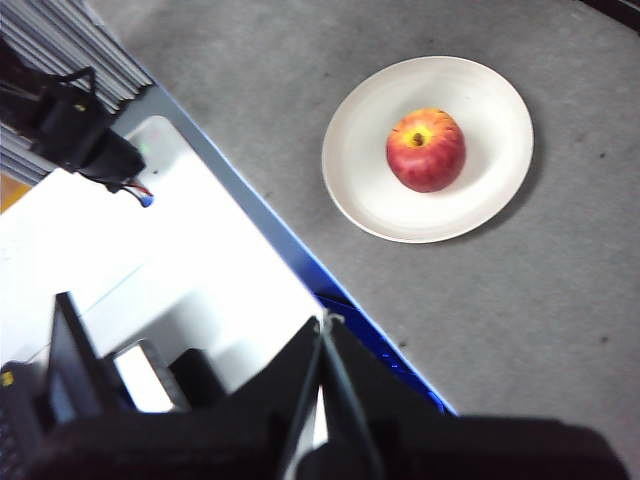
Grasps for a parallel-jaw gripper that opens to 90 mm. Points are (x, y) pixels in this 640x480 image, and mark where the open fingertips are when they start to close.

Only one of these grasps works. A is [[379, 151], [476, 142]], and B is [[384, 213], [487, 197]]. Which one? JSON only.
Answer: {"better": "A", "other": "misses"}

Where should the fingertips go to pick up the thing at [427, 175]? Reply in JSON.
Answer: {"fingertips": [[377, 166], [475, 144]]}

